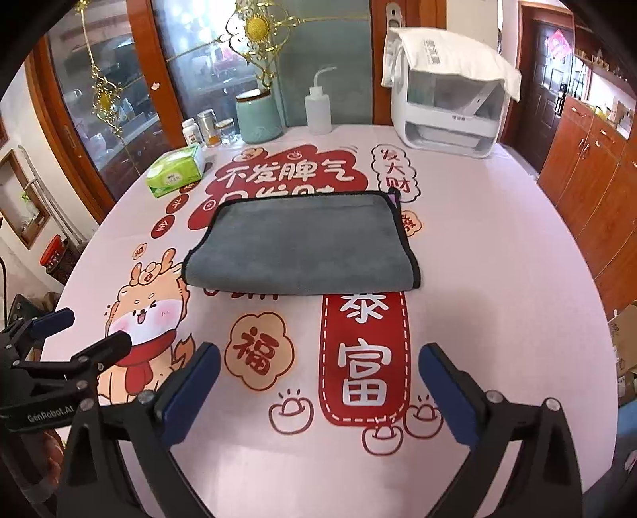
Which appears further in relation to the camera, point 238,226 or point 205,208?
point 205,208

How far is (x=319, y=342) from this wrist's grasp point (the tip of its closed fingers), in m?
0.130

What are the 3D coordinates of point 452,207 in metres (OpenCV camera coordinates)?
(0.225, -0.113, 0.359)

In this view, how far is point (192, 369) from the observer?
0.289 ft

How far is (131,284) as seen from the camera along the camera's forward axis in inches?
12.91

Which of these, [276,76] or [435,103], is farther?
[276,76]

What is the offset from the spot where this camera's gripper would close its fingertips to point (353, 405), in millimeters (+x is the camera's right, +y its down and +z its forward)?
(32, 92, 83)

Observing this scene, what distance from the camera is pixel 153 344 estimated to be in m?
0.263

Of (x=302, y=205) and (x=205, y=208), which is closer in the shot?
(x=302, y=205)

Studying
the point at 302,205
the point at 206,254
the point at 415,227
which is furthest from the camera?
the point at 302,205

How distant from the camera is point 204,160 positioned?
1.712ft

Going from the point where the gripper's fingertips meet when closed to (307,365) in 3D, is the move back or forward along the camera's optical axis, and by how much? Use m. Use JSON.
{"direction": "forward", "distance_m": 0.111}

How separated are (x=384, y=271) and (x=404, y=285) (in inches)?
1.10

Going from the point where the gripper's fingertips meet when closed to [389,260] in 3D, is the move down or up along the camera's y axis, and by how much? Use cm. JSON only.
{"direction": "up", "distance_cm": 5.2}

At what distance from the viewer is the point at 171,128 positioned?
1.971 feet

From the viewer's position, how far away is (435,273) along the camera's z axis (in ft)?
0.949

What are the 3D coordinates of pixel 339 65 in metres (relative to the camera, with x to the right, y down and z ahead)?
(0.054, -0.565, 0.480)

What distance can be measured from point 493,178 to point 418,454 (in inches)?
21.40

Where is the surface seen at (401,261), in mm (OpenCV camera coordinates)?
(95, -14, 272)

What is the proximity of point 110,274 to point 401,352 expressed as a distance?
0.520 metres

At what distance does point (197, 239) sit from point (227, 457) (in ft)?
1.072

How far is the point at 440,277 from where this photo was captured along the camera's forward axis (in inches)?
11.20

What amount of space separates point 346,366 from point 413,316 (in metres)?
0.095

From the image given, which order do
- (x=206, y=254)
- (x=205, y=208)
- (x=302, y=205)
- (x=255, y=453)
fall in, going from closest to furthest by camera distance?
(x=255, y=453), (x=206, y=254), (x=302, y=205), (x=205, y=208)

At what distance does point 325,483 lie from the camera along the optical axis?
167 mm

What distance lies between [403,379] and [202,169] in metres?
0.574

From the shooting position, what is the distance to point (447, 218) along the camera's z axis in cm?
34.5
